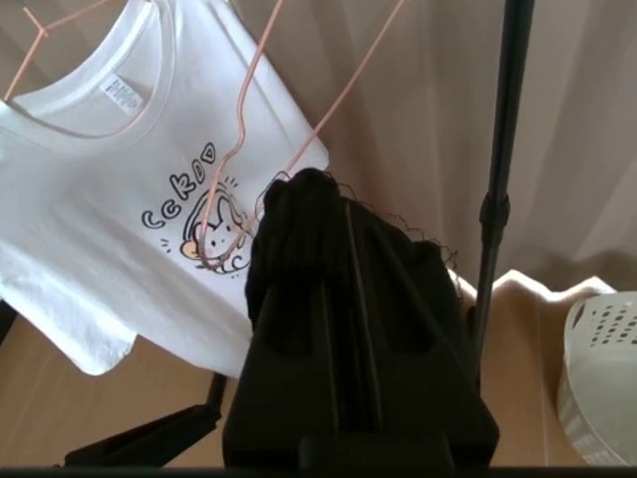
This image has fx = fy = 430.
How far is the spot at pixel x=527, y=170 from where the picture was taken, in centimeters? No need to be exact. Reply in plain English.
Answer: The range from the camera to the spot at pixel x=527, y=170 is 90 centimeters.
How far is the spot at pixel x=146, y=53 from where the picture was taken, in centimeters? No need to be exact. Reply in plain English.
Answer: The range from the camera to the spot at pixel x=146, y=53 is 51 centimeters.
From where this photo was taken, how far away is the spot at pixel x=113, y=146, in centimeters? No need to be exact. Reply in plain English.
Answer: The depth of the spot at pixel x=113, y=146 is 52 centimeters.
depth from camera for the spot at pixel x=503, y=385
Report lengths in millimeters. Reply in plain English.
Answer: The spot at pixel x=503, y=385 has a depth from the camera of 1173 millimeters.
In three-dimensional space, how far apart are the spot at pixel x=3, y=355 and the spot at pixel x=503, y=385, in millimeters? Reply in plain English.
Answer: The spot at pixel x=3, y=355 and the spot at pixel x=503, y=385 sit about 1775 millimeters from each other.
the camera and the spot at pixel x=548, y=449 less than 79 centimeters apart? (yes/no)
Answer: No.
